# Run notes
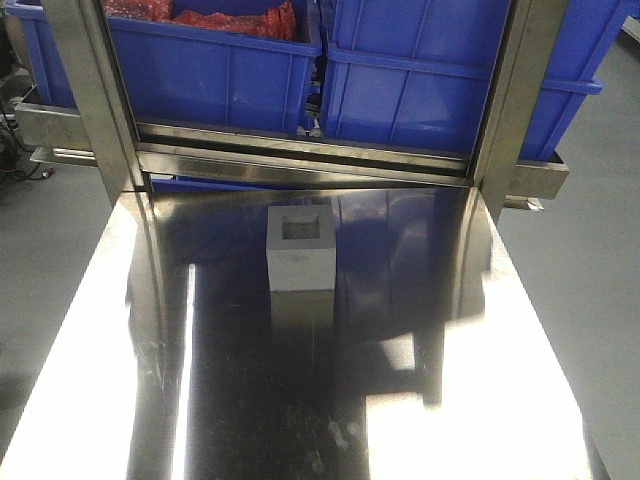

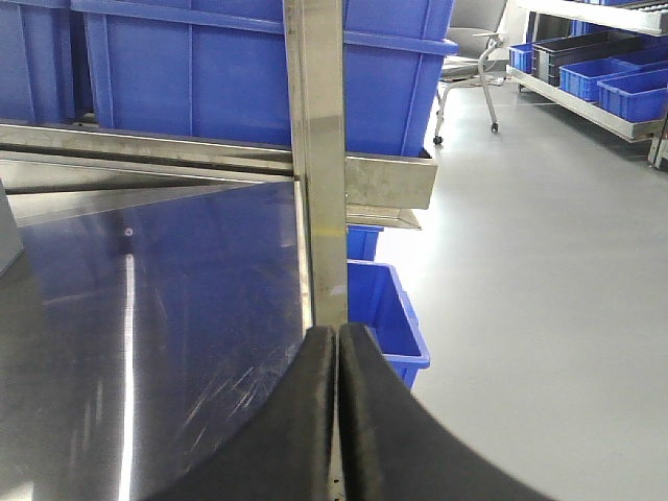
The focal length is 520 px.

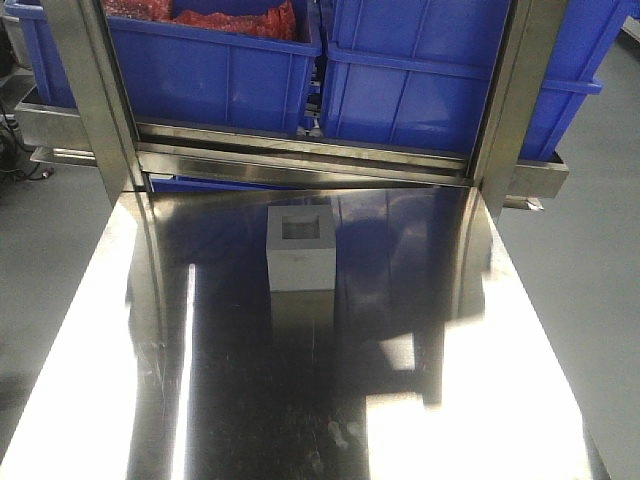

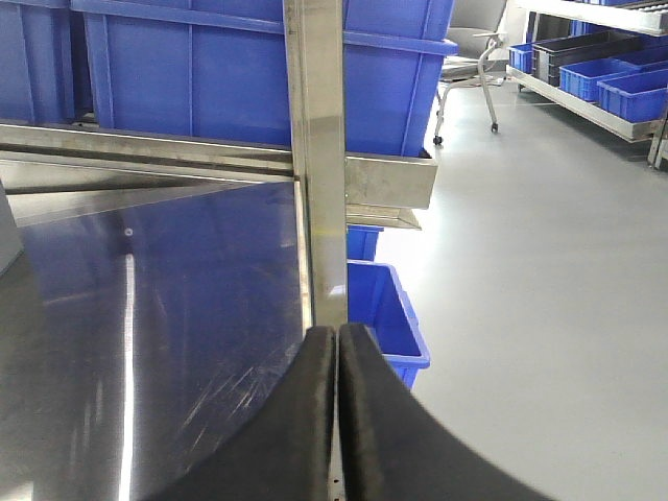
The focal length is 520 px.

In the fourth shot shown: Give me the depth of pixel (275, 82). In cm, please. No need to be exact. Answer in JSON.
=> {"result_cm": 66}
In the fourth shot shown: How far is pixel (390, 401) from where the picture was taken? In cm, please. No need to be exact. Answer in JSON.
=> {"result_cm": 8}
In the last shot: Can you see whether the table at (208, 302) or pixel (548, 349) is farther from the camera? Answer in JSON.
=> {"result": "pixel (548, 349)"}
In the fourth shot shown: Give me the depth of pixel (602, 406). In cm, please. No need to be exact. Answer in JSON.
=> {"result_cm": 130}
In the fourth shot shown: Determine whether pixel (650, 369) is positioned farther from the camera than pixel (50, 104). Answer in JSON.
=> {"result": true}
